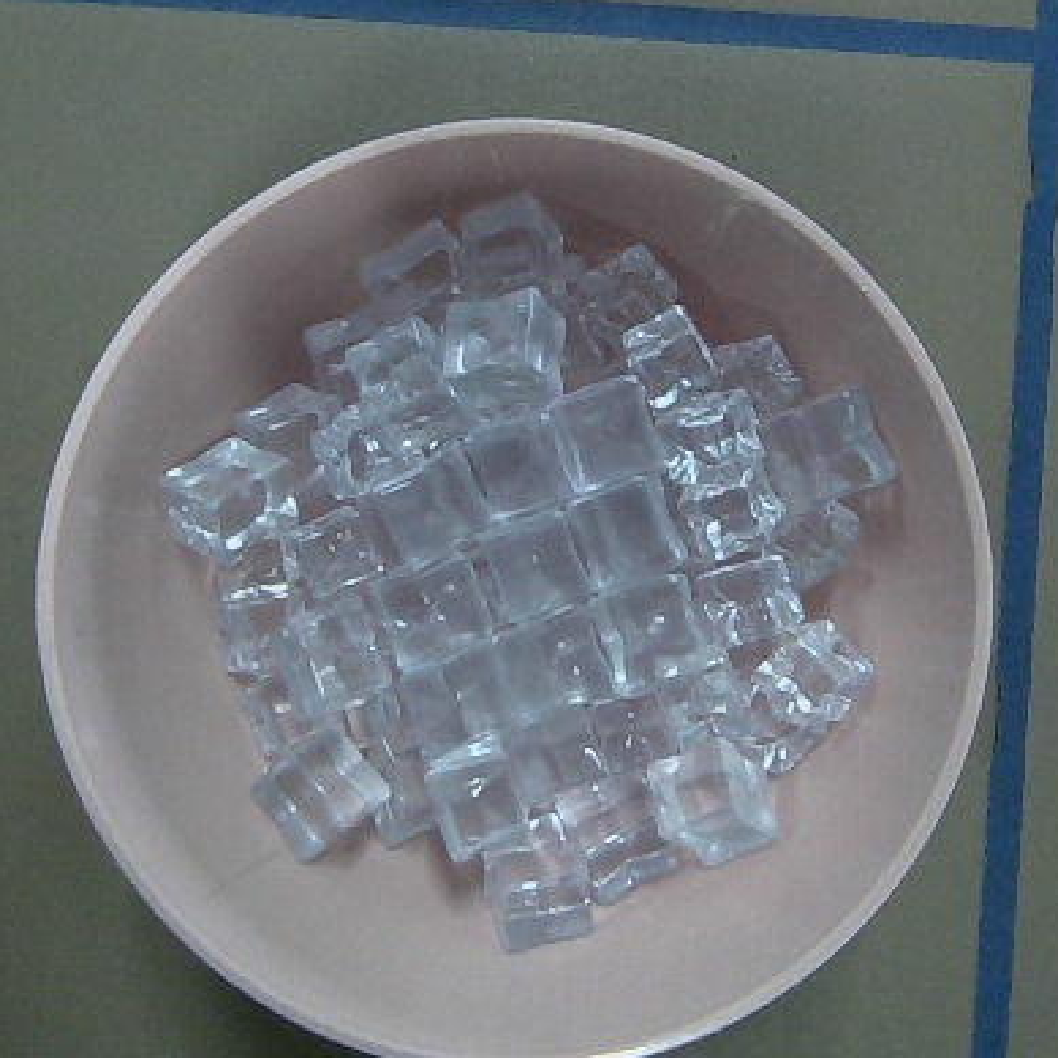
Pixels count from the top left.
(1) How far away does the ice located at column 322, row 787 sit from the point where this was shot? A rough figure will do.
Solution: roughly 32 centimeters
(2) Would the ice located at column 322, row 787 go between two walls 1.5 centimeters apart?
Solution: no
